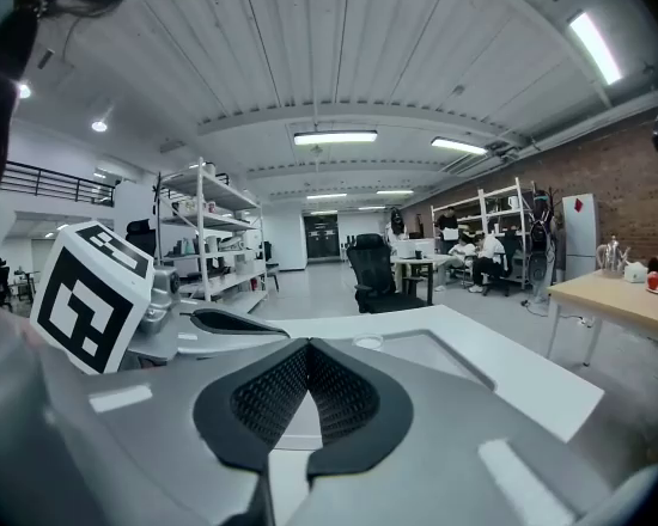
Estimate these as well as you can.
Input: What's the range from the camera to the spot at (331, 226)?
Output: 4.94 m
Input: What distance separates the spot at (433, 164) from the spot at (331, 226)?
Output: 3.04 m
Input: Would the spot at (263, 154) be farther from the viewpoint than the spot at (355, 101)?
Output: Yep
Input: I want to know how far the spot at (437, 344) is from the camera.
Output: 0.35 m
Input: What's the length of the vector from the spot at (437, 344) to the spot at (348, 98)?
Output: 2.54 m
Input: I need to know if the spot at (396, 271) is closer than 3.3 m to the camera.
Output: Yep
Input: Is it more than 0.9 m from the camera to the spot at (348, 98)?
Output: Yep
